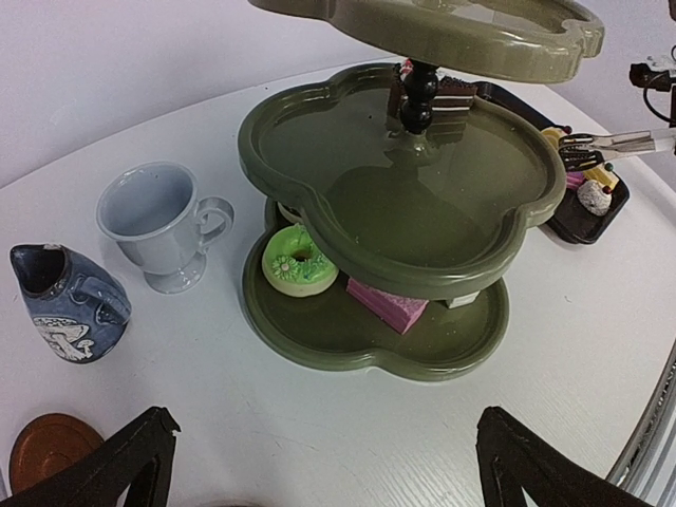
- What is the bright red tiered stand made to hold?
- The stand is olive green; it holds treats.
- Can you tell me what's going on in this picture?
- A robot's gripper hovers over a white table with a tiered stand of sweet treats, a mug, a small pitcher and a dark tray of more treats with tongs.
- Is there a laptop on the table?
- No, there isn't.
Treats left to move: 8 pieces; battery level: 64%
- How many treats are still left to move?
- 8 pieces
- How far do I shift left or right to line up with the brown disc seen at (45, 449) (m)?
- left by 0.231 metres
